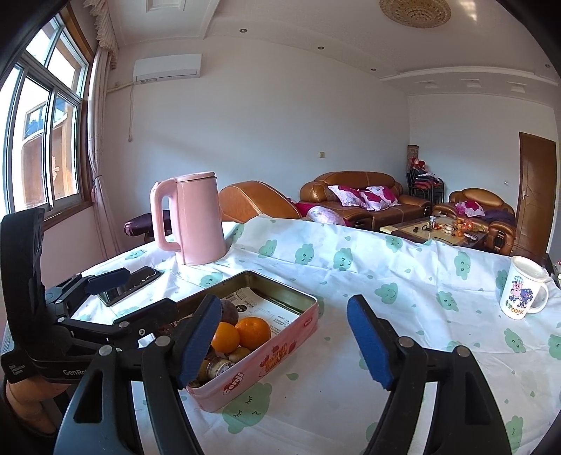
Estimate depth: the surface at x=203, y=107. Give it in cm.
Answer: 201.2cm.
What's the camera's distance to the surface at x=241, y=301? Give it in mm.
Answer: 351mm.
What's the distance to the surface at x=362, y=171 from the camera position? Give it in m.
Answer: 3.117m.
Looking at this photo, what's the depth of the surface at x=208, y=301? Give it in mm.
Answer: 104mm.
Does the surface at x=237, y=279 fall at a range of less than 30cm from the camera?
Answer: Nope.
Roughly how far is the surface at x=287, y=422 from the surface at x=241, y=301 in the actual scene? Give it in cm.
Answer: 22.3cm.
